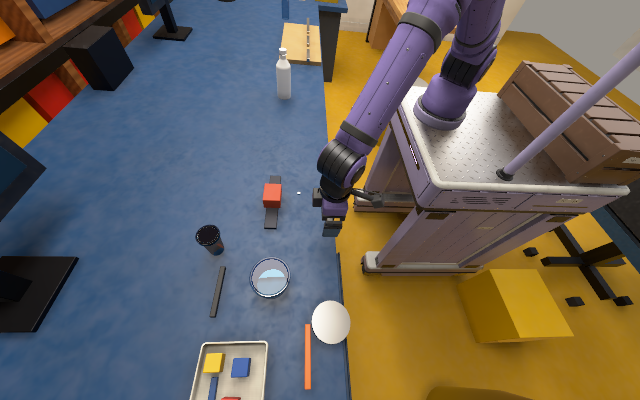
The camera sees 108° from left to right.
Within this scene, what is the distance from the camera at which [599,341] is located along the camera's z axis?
4.587 feet

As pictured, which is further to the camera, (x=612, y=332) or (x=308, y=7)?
(x=308, y=7)

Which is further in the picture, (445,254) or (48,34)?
(48,34)

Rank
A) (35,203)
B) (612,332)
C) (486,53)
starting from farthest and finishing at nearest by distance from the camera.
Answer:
(612,332)
(35,203)
(486,53)

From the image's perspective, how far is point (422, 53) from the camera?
346 mm

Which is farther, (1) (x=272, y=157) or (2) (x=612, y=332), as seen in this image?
(2) (x=612, y=332)

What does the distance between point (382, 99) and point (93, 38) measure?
1329 millimetres

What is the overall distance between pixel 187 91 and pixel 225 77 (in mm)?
215

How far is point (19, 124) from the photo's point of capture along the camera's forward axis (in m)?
1.45

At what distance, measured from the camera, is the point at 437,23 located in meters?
0.33

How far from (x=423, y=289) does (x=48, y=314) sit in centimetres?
162.4

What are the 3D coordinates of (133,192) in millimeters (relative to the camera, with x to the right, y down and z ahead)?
(-625, -25, 781)

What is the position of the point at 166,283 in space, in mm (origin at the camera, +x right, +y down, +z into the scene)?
(-415, 226, 630)

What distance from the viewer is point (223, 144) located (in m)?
0.95

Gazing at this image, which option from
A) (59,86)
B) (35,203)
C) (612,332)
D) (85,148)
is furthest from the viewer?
(59,86)

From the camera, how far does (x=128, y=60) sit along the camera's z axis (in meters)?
1.16

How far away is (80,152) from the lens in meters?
0.86

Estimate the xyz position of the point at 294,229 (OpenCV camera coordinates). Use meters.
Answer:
(-0.083, 0.096, 0.760)

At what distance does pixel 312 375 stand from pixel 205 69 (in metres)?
1.46

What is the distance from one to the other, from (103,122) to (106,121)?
1.1 cm

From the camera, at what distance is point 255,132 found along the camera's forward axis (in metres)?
1.01

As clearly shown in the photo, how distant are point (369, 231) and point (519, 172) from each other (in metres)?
1.01

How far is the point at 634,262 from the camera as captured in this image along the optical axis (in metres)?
1.18
